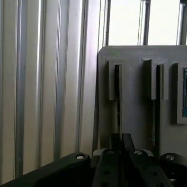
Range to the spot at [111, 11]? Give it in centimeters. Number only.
18.2
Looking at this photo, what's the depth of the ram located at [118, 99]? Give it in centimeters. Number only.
16.5
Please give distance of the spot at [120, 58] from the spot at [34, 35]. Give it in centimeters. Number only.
8.8
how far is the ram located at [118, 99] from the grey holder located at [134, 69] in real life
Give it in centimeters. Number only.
3.7
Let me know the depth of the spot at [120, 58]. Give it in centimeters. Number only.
18.0
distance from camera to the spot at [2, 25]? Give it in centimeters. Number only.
18.7
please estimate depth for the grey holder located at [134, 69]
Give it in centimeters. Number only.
18.0
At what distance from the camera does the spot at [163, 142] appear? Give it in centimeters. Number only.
18.5
